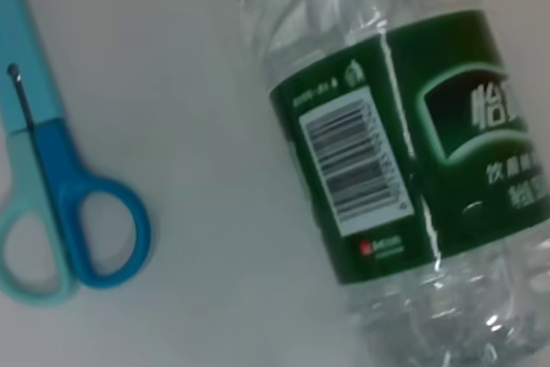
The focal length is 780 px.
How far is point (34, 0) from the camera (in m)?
0.245
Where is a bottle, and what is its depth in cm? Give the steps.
Position in the image: (424, 156)
Edges: (293, 155), (505, 73)
Span in the image = √((505 - 293)² + (155 - 73)²) = 227 px
Actual span ≈ 5.5 cm
Depth = focal length × actual span / span in the image = 780 × 5.5 / 227 = 18.9 cm
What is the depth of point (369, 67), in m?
0.181
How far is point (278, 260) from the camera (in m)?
0.236
